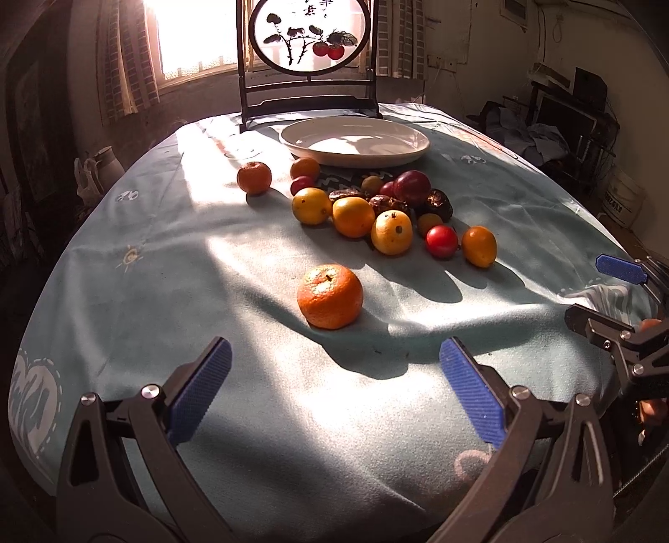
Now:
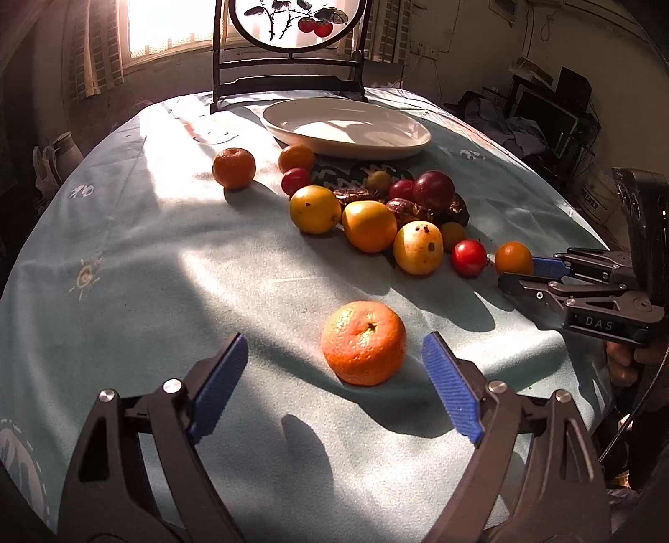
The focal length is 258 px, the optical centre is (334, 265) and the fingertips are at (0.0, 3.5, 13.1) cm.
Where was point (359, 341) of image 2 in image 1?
[318, 288]
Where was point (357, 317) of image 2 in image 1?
[320, 272]
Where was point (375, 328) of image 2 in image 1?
[331, 279]
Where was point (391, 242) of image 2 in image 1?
[369, 228]
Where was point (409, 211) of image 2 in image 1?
[385, 203]
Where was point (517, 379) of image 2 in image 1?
[473, 342]
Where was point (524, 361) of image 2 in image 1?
[480, 326]
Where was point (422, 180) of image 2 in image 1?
[401, 179]
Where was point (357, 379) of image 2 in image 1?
[317, 319]
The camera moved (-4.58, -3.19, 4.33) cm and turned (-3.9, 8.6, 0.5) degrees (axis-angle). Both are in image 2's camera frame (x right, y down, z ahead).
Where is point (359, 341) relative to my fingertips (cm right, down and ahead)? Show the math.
Match in image 1: (318, 288)
Lens distortion: small
Corrected for the turn = (318, 288) rotated by (3.9, -8.6, -0.5) degrees = (279, 271)
Disparity in x = 279 - 359 = -80 px
Pixels from centre = 279 - 334 = -55 px
Depth = (focal length * move right - pixels from centre * move ahead) / disparity = (258 * (-4.58) - (-55) * 4.33) / (-80) = (-1181.64 - (-238.15)) / (-80) = -943.49 / (-80) = 11.8 cm
Right of the camera = (x - centre x) * depth / focal length = (359 - 334) * 11.8 / 258 = 1.1 cm
Down from the camera = (y - centre y) * depth / focal length = (341 - 265) * 11.8 / 258 = 3.5 cm
Offset = (right, down, depth) - fingertips = (1.1, 3.5, 11.8) - (0.0, 3.5, 13.1) = (1.1, 0.0, -1.3) cm
Between the fingers? yes
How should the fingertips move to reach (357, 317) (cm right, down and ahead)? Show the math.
Match in image 1: (320, 272)
Lens distortion: small
Corrected for the turn = (320, 272) rotated by (3.9, -8.6, -0.5) degrees = (280, 255)
Disparity in x = 280 - 357 = -77 px
Pixels from centre = 280 - 334 = -54 px
Depth = (focal length * move right - pixels from centre * move ahead) / disparity = (258 * (-4.58) - (-54) * 4.33) / (-77) = (-1181.64 - (-233.82)) / (-77) = -947.82 / (-77) = 12.3 cm
Right of the camera = (x - centre x) * depth / focal length = (357 - 334) * 12.3 / 258 = 1.1 cm
Down from the camera = (y - centre y) * depth / focal length = (317 - 265) * 12.3 / 258 = 2.5 cm
Offset = (right, down, depth) - fingertips = (1.1, 2.5, 12.3) - (0.0, 3.5, 13.1) = (1.1, -1.0, -0.8) cm
Between the fingers? maybe
